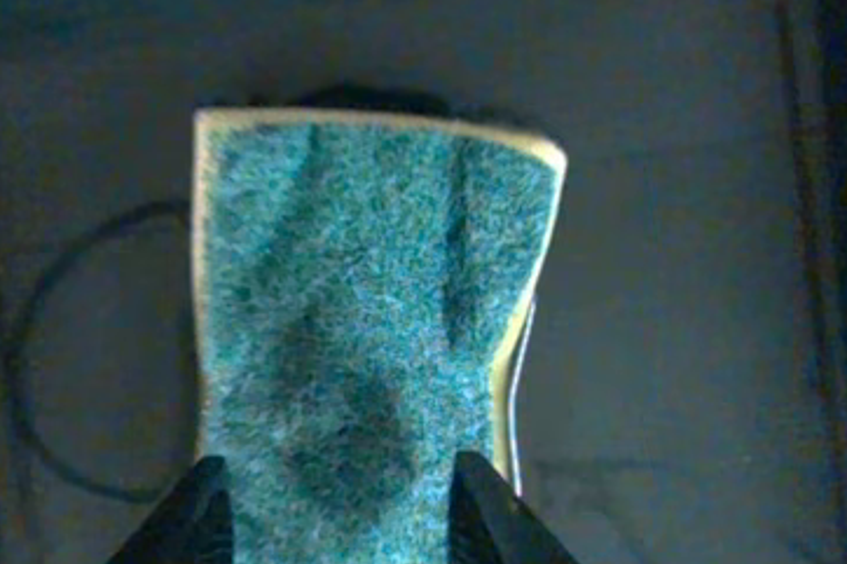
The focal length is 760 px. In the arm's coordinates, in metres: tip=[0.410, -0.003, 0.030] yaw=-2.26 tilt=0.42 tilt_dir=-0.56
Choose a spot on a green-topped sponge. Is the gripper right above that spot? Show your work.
Green-topped sponge: pixel (368, 293)
Where the gripper would land: (346, 455)
Error right in the picture ≈ 0.002 m
Error up in the picture ≈ 0.024 m
Picture right, in the arm's axes = (cos(yaw), sin(yaw)) = (cos(-2.26), sin(-2.26)) = (-0.636, -0.772)
Picture up, in the arm's axes = (-sin(yaw), cos(yaw)) = (0.772, -0.636)
Move = error right × picture right + error up × picture up = 0.002 × (-0.636, -0.772) + 0.024 × (0.772, -0.636) = (0.017, -0.017) m
Target = tip + move = (0.410, -0.003) + (0.017, -0.017) = (0.427, -0.020) m
Length of the move = √(0.017² + (-0.017)²) = 0.024 m
Lined up (within 0.02 m)? 0.024 ≥ 0.02, so no
